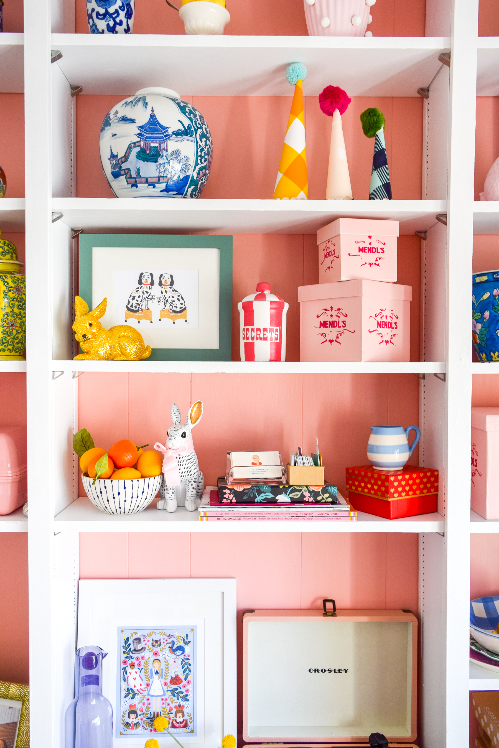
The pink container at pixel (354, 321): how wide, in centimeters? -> Maybe 21.4cm.
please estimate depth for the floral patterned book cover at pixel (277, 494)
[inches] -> That's 48.2in.
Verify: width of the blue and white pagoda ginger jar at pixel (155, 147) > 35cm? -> nope
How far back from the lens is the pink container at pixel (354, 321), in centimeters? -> 119.7cm or so.
